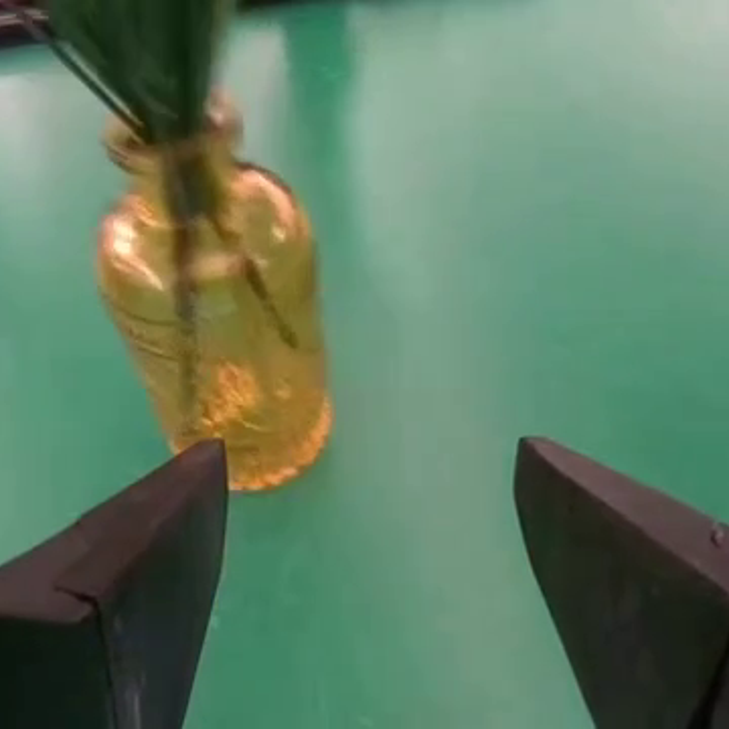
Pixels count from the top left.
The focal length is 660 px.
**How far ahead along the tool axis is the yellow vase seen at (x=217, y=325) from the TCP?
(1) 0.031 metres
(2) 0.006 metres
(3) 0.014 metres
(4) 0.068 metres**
4

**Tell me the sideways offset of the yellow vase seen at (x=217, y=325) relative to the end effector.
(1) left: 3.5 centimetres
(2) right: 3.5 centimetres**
1

